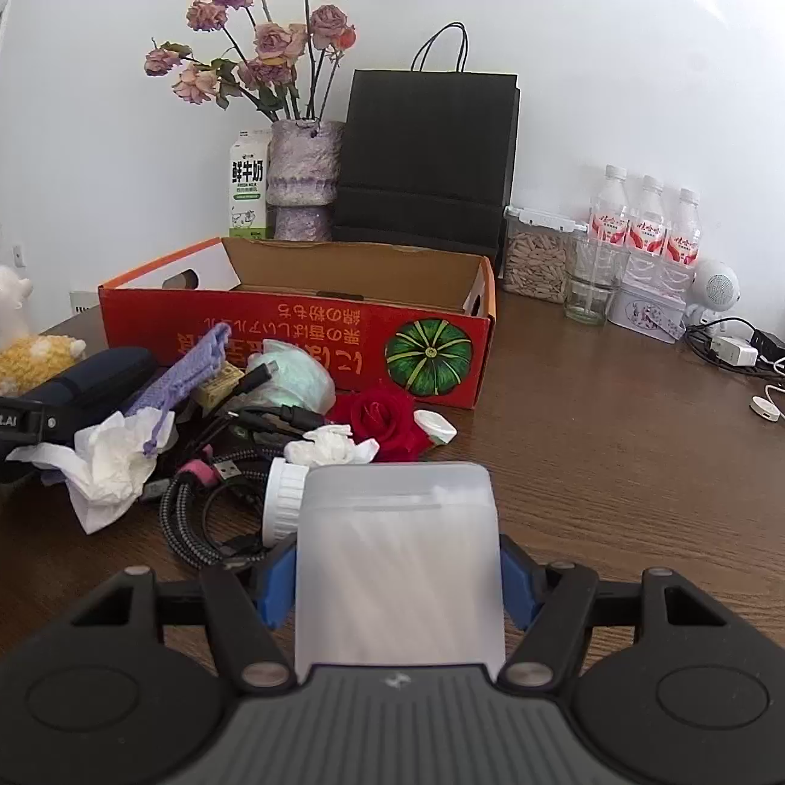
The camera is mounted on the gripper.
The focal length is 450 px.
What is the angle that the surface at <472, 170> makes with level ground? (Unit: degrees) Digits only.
89
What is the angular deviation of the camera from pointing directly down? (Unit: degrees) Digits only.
61
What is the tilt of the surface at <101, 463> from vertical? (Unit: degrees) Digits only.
56
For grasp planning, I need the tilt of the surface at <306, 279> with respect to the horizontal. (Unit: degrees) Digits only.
88
